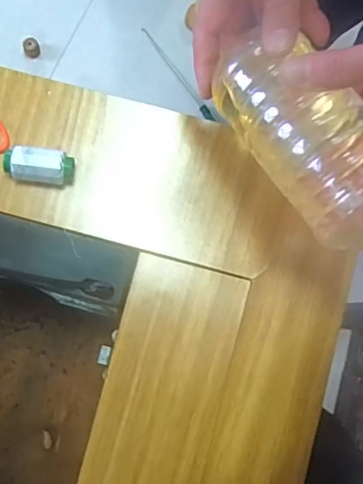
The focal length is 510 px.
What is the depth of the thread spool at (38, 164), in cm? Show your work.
Endpoints: (2, 161), (74, 170)
Physical size ≈ 5.7 cm
Size in the image = √((74 - 2)² + (170 - 161)²) = 73 px
Distance from the camera = focal length · physical size / size in the image = 510 · 5.7 / 73 = 39.8 cm
